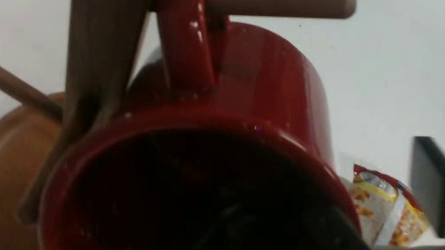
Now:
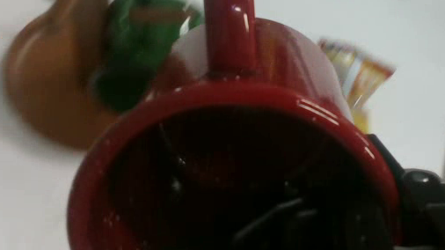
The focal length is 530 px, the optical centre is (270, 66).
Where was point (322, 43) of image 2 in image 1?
[357, 170]
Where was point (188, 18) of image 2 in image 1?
hidden
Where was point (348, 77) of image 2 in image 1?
[390, 219]
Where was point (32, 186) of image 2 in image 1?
out of view
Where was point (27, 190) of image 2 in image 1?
out of view
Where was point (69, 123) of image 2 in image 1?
[36, 247]
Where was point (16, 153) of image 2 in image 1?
out of view
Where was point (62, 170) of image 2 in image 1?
out of view
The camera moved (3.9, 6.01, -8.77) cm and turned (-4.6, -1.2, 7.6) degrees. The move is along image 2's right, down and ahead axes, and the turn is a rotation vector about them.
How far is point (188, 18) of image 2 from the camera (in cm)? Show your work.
Match in image 1: hidden, so can't triangulate
Depth ≈ 38.7 cm
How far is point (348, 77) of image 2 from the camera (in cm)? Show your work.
Match in image 1: (390, 219)
Lens distortion: small
Corrected for the turn = (390, 219) rotated by (4.6, 1.2, -7.6) degrees = (416, 157)
Shift in y = 157 - 77 = 80 px
Pixels from centre = 157 - 66 = 91 px
Depth = (focal length * move down - pixels from centre * move ahead) / shift = (530 * 6.01 - 91 * (-8.77)) / 80 = (3185.3 - (-798.07)) / 80 = 3983.37 / 80 = 49.8 cm
